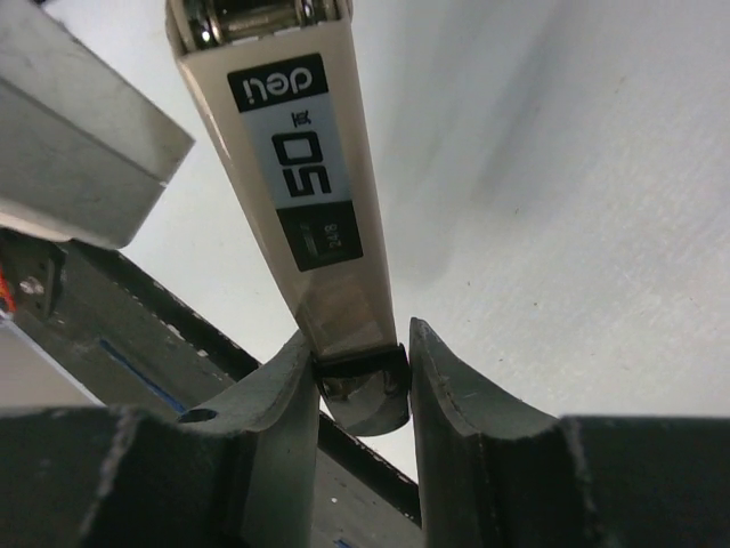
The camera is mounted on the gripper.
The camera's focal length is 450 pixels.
### Can you tell me which is farther away, the surface at (507, 494) or the surface at (102, 339)?
Options: the surface at (102, 339) | the surface at (507, 494)
the surface at (102, 339)

### The surface at (682, 384) further away than the surface at (177, 335)?
Options: No | Yes
No

### Checking: how far is the surface at (574, 179) from my camera right now?
Options: 174 mm | 253 mm
174 mm

### What is the direct line distance between the surface at (601, 241) and the surface at (574, 179)?
Options: 16 mm | 27 mm
27 mm

### Guess how far the surface at (639, 228) is from the lens.
Options: 268 mm | 170 mm
170 mm

### For this image, determine the depth of the surface at (601, 241).
Options: 85 mm | 176 mm
176 mm

### Find the distance between the surface at (507, 494) and the surface at (639, 228).
Options: 79 mm | 39 mm | 159 mm
159 mm

